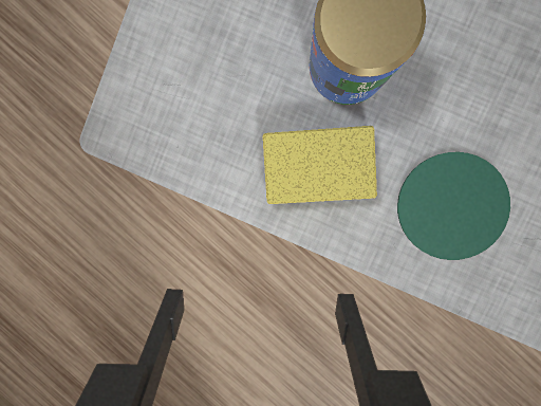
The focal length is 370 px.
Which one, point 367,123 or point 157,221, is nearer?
point 367,123

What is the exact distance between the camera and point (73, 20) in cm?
36.7

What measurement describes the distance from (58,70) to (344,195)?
12.33 inches

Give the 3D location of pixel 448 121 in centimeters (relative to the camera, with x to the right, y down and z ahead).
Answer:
(17.0, -7.8, 34.8)

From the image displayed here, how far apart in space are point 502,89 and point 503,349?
25.2cm

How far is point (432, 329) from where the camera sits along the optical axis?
0.365 meters

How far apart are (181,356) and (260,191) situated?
0.194m

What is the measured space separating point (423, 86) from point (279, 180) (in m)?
0.164

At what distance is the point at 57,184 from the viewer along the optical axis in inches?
15.02

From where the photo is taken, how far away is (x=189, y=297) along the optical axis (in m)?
0.381

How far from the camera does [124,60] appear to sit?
0.366 m

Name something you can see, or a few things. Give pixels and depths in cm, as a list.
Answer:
- sponge (320,165): 33.3 cm
- can (361,44): 24.3 cm
- coaster (453,205): 35.0 cm

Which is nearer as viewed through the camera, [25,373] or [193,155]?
[193,155]

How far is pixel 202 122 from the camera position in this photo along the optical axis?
0.365 metres

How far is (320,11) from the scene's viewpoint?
0.244 meters

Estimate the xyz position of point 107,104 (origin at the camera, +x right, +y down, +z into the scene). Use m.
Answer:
(-0.166, -0.100, 0.371)

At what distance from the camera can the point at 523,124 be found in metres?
0.344

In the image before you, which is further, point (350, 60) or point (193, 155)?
point (193, 155)
